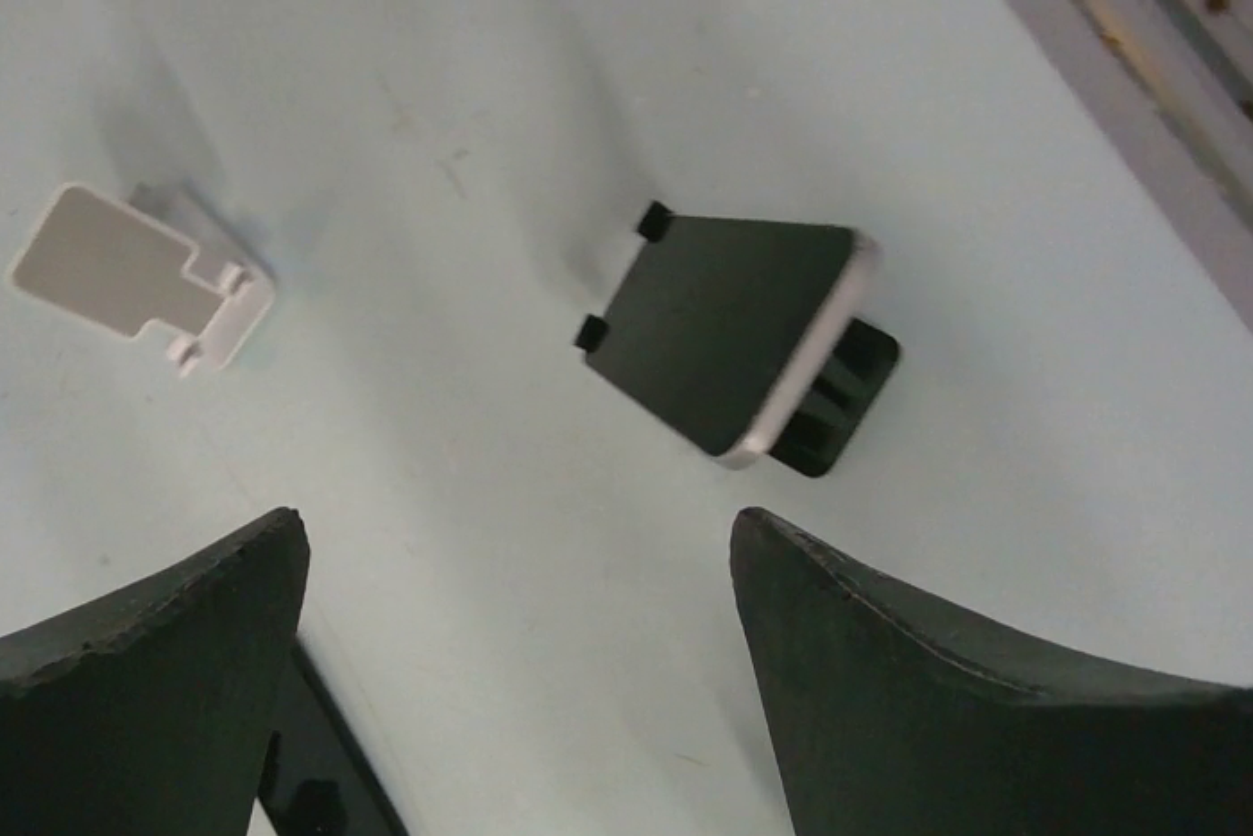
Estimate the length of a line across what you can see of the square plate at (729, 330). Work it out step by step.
Actual size: about 6.9 cm
Edges: (664, 422), (773, 222)
Size in the image = sqrt((773 - 664)^2 + (422 - 222)^2) = 228 px
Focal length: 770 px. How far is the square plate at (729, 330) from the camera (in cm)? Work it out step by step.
Depth = focal length * actual size / size in the image = 770 * 6.9 / 228 = 23.3 cm
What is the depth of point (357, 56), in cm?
42.0
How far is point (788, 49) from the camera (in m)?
0.349
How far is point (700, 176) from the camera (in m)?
0.361
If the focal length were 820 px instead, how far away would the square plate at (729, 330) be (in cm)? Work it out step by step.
Depth = focal length * actual size / size in the image = 820 * 6.9 / 228 = 24.8 cm
